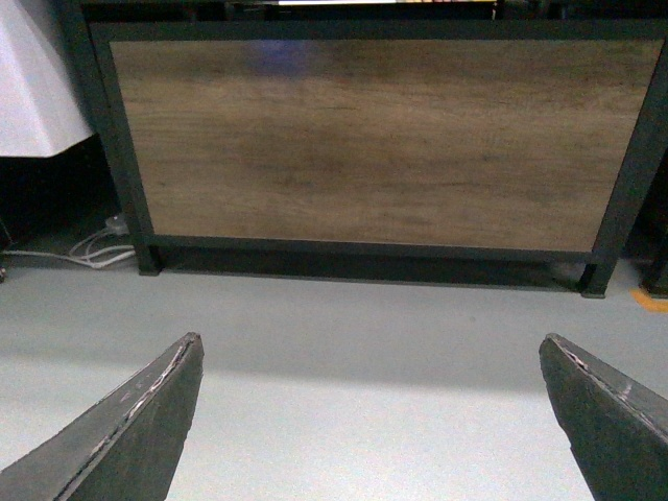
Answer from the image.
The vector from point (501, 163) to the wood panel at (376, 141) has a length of 247 mm.
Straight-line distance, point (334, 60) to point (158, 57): 329 mm.
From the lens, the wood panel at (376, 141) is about 803 mm away.
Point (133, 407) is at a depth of 73 mm.
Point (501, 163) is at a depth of 804 mm.
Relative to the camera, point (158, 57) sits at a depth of 764 mm.
